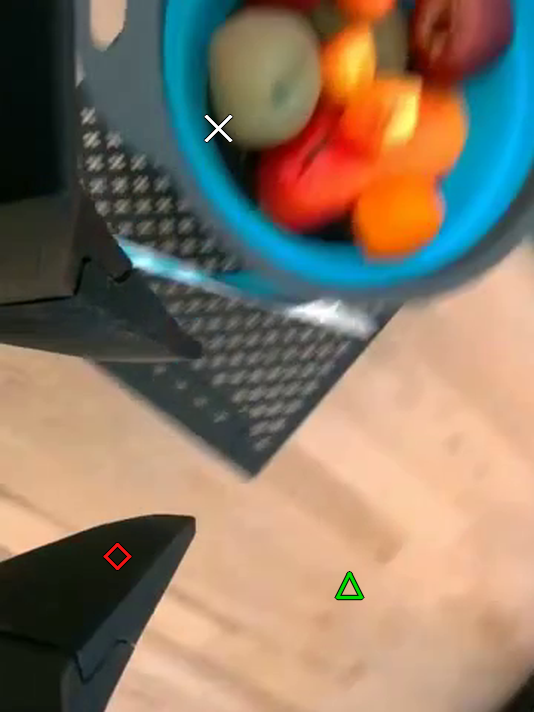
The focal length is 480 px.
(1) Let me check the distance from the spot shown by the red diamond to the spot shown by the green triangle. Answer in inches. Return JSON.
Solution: {"estimate_in": 19.0}
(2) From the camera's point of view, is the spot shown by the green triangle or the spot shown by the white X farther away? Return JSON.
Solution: {"estimate": "spot shown by the green triangle"}
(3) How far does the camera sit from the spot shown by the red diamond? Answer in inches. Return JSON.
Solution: {"estimate_in": 3.2}
